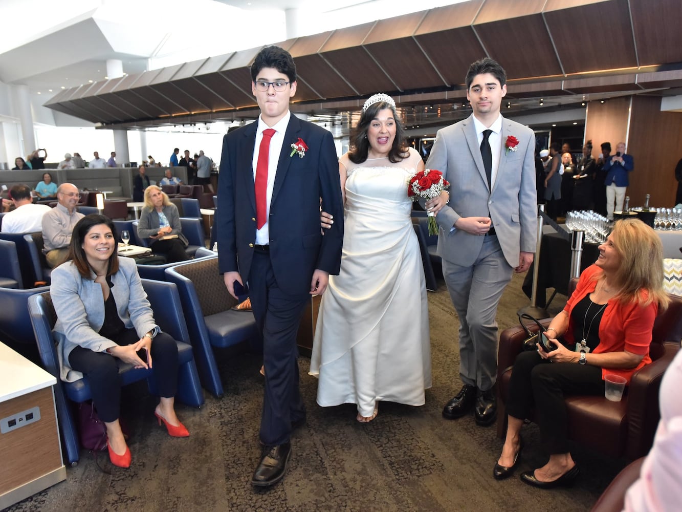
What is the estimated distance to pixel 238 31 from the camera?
1950 cm

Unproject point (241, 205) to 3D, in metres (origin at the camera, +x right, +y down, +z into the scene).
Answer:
(-0.47, -0.24, 2.32)

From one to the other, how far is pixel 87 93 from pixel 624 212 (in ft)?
71.1

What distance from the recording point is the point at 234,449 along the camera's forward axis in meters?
2.68

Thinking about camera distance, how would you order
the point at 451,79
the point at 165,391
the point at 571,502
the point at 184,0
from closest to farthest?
the point at 571,502 < the point at 165,391 < the point at 451,79 < the point at 184,0

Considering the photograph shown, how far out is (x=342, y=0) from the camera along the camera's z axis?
13682mm

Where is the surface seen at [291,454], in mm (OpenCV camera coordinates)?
(-261, 1052, 2631)

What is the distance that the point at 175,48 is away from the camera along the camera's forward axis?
20929 millimetres

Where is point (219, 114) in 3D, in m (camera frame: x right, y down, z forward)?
(-4.30, -5.01, 17.52)

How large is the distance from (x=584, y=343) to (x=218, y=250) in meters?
1.87

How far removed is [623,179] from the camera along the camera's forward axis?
10.6 m

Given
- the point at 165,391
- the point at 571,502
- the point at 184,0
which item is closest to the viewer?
the point at 571,502

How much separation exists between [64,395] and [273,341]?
1.17 metres

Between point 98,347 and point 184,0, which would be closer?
point 98,347

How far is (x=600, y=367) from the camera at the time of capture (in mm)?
2342

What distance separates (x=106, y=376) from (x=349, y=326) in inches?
52.1

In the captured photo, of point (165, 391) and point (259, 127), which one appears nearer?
point (259, 127)

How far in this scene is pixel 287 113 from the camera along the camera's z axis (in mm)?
2314

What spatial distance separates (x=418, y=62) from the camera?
11.1m

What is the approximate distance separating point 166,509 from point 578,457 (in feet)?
6.80

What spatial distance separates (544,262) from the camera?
511cm

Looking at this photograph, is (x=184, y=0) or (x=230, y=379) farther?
(x=184, y=0)

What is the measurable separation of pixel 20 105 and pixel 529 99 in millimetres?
24983
